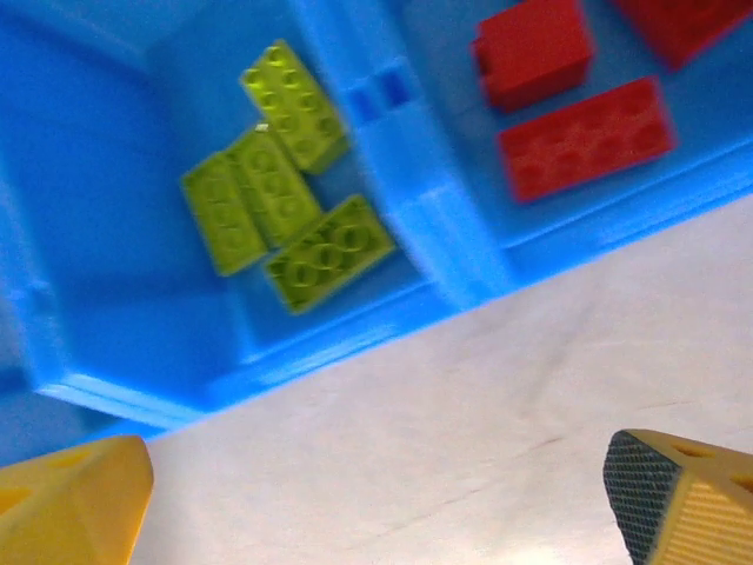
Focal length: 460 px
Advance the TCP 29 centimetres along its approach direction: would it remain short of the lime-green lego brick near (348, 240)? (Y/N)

N.

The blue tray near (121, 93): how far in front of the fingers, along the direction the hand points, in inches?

8.5 inches.

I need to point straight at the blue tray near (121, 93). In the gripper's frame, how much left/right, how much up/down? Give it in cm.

14.5 centimetres left, then 5.5 centimetres up.

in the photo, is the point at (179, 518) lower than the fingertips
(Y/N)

Y.

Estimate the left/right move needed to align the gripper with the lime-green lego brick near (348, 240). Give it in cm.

1.3 centimetres left.

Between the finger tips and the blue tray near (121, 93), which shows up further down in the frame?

The finger tips.

